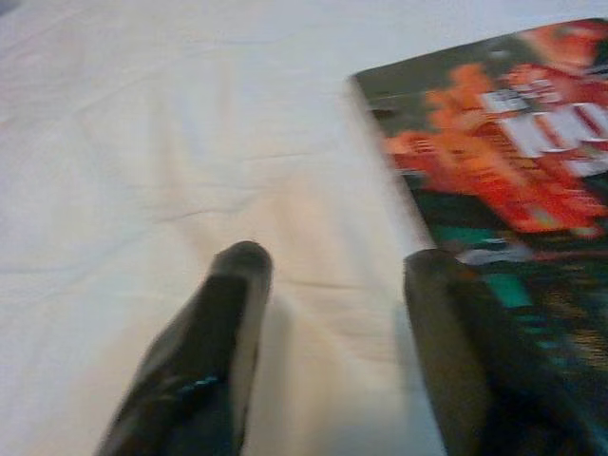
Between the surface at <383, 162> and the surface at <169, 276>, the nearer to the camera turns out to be the surface at <169, 276>.
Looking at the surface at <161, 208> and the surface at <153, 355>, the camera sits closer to the surface at <153, 355>.
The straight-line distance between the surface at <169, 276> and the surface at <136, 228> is three centimetres.
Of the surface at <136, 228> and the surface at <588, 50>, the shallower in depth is the surface at <136, 228>.
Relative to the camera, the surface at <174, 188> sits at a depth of eighteen centimetres.
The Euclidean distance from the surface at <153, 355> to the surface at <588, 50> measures twenty-four centimetres.
